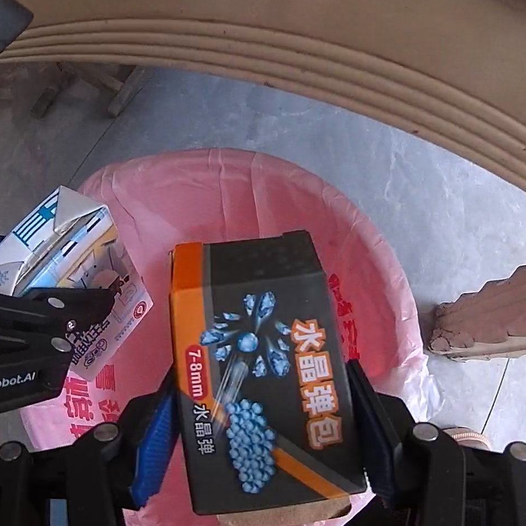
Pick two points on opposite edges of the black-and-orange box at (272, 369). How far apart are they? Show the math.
True size ~ 4.8 cm
Opposite edges: (178, 383), (342, 359)
Size in the image = sqrt((342 - 178)**2 + (383 - 359)**2) = 166 px
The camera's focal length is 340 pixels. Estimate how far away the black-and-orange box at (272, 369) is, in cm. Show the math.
Distance from the camera = focal length * true size / size in the image = 340 * 4.8 / 166 = 9.8 cm
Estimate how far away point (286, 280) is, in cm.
10.5
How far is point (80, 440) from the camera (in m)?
0.068
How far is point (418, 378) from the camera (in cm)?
15.6
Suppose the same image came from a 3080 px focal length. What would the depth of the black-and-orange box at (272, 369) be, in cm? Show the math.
Distance from the camera = focal length * true size / size in the image = 3080 * 4.8 / 166 = 89.1 cm
